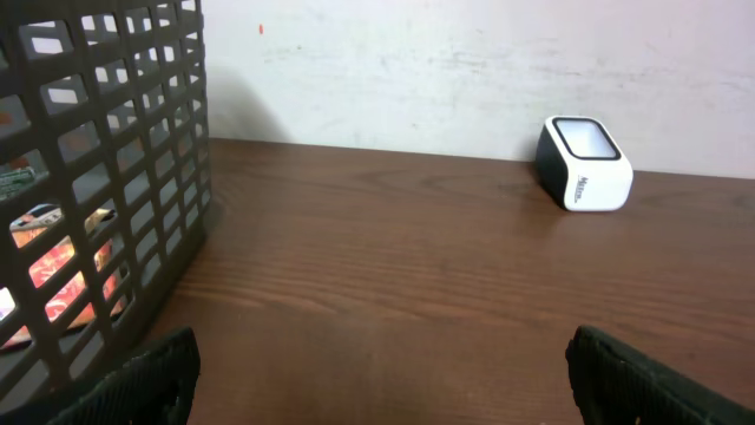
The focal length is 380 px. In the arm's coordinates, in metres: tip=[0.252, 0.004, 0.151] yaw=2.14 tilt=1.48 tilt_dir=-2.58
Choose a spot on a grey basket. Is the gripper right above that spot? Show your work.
Grey basket: pixel (122, 98)
Spot straight below the gripper: below the image
Gap right in the image ≈ -0.149 m
Gap up in the image ≈ 0.156 m
Image right, in the arm's axes = (cos(yaw), sin(yaw)) = (cos(2.14), sin(2.14)) = (-0.539, 0.842)
Image up, in the arm's axes = (-sin(yaw), cos(yaw)) = (-0.842, -0.539)
Move = gap right × image right + gap up × image up = -0.149 × (-0.539, 0.842) + 0.156 × (-0.842, -0.539) = (-0.051, -0.210) m
New position = tip + move = (0.252, 0.004) + (-0.051, -0.210) = (0.201, -0.206) m
Length of the move = √((-0.051)² + (-0.210)²) = 0.216 m
Lined up (within 0.02 m)? 0.216 ≥ 0.02, so no
